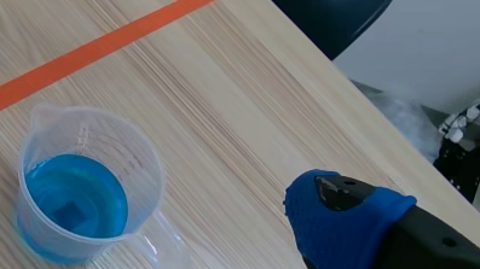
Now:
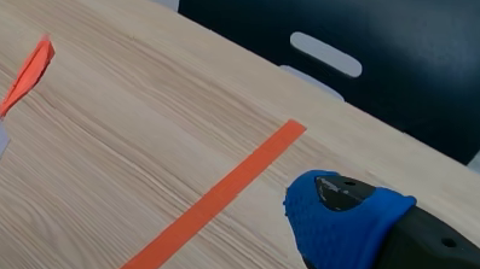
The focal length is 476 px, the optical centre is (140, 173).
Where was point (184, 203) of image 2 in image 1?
[114, 23]
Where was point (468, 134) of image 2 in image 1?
[334, 41]
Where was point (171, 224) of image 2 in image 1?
[101, 36]
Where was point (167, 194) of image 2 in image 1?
[102, 13]
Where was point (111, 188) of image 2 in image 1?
out of view
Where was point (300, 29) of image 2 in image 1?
out of view
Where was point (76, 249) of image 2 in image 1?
[21, 34]
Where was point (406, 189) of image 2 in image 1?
[281, 60]
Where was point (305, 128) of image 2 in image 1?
out of view
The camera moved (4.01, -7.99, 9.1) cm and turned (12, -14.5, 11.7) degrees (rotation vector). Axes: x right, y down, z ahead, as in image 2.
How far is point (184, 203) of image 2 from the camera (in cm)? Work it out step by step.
In image 1: (114, 23)
Lens distortion: small
Without the rotation = (114, 23) rotated by (-12, 14.5, -11.7) degrees = (215, 122)
Shift in y = 122 - 203 = -81 px
Pixels from centre = 122 - 173 = -51 px
Depth = (focal length × move down - pixels from centre × move ahead) / shift = (476 × (-7.99) - (-51) × 9.1) / (-81) = (-3803.24 - (-464.1)) / (-81) = -3339.14 / (-81) = 41.2 cm
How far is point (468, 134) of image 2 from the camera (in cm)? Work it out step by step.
In image 1: (334, 41)
Lens distortion: too large to triangulate
Depth ≈ 52.4 cm
